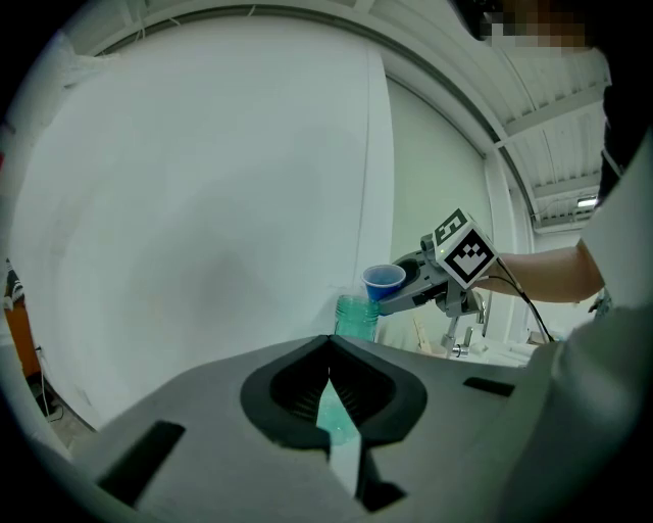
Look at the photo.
nearer to lens (the cup located at <384, 280> / the jar located at <356, 315>) = jar
the surface at <454, 290> depth value (cm) = 16.7
the cup located at <384, 280>–the jar located at <356, 315> distance (cm) = 10.6
which farther the surface at <192, 187> vs the surface at <404, 209> = surface at <404, 209>
the surface at <368, 163> to the surface at <261, 252> straight line (cm) = 35.3
distance from camera to the surface at <261, 252> (cm) = 28.8
which nearer the surface at <262, 243> vs the surface at <368, 163> = surface at <262, 243>
the surface at <256, 244> z-depth (cm) = 28.5
